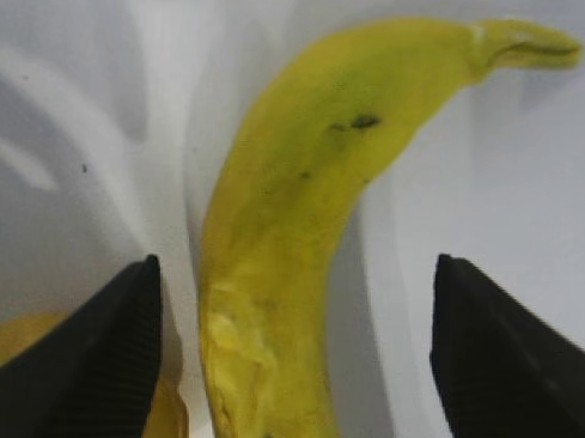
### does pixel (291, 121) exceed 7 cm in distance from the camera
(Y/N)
Y.

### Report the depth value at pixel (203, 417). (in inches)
I'd estimate 8.2 in.

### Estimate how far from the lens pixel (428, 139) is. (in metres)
About 0.183 m from the camera.

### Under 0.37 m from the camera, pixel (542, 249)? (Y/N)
Y.

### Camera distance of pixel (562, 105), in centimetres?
Its depth is about 17.9 cm.

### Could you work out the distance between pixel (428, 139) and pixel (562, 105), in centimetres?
Straight line: 4.2 cm.

